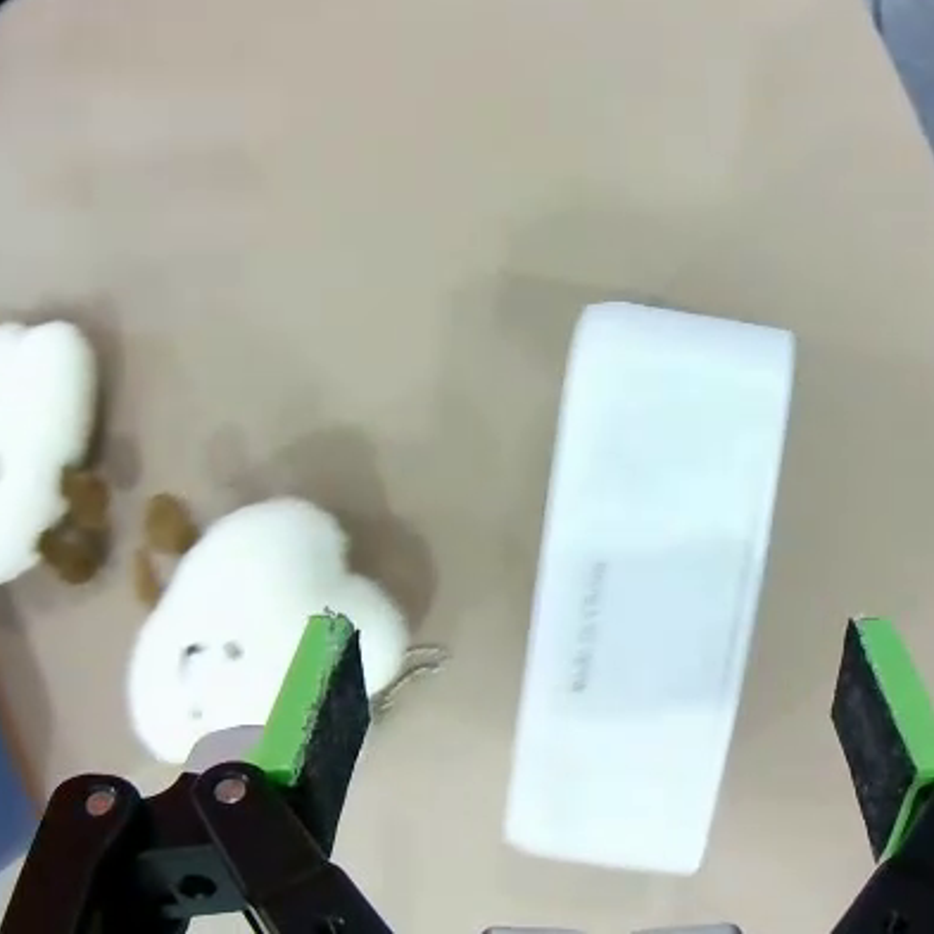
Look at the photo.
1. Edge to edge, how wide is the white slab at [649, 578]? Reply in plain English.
48 mm wide.
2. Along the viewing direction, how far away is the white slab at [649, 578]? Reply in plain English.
The white slab at [649, 578] sits about 179 mm away.
